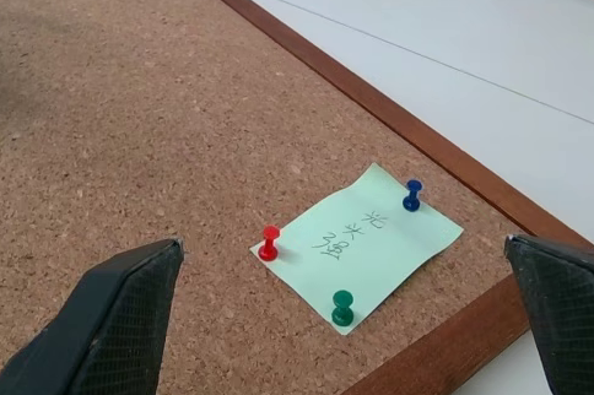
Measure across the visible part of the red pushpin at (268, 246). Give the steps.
True size ≈ 1.5 cm
Edge pixels: (267, 262), (271, 225)
Size in pixels = √((271 − 267)² + (262 − 225)²) = 37 px
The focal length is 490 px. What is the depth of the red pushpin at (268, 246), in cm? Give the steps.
Depth = focal length × true size ÷ size in pixels = 490 × 1.5 ÷ 37 = 19.9 cm
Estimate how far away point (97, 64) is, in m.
0.271
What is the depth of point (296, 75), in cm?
28.2
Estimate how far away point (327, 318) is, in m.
0.168
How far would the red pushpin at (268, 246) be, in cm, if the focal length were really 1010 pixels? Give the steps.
Depth = focal length × true size ÷ size in pixels = 1010 × 1.5 ÷ 37 = 40.9 cm
